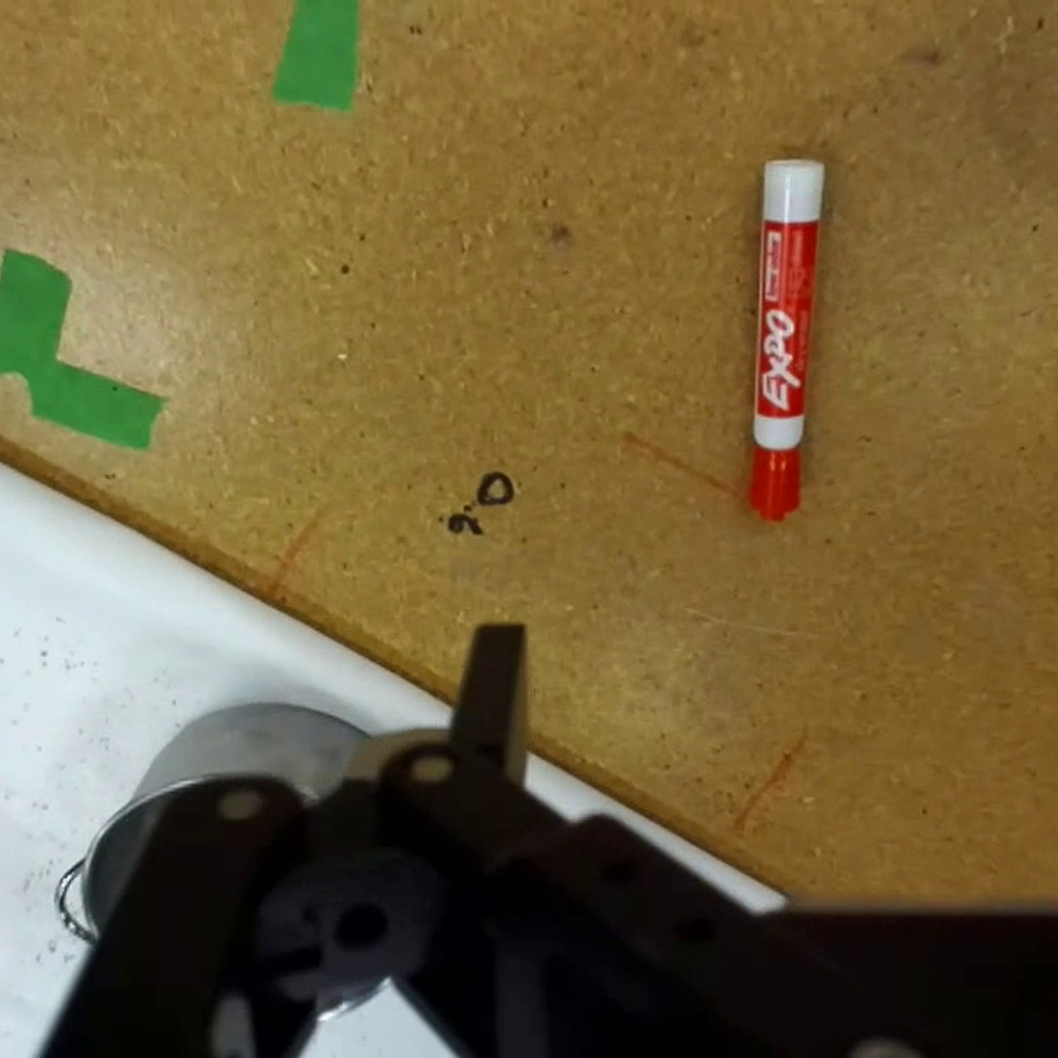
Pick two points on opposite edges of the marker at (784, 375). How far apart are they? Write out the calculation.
Real size ~ 12.2 cm
Opposite edges: (778, 519), (795, 160)
Apparent size = sqrt((795 - 778)**2 + (519 - 160)**2) = 359 px
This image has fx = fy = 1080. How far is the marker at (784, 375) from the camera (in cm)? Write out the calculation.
Distance from the camera = focal length * real size / apparent size = 1080 * 12.2 / 359 = 36.7 cm
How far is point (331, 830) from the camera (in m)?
0.11
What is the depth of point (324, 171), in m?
0.34
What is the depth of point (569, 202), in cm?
34.8
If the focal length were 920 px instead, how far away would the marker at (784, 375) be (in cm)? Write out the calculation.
Distance from the camera = focal length * real size / apparent size = 920 * 12.2 / 359 = 31.3 cm
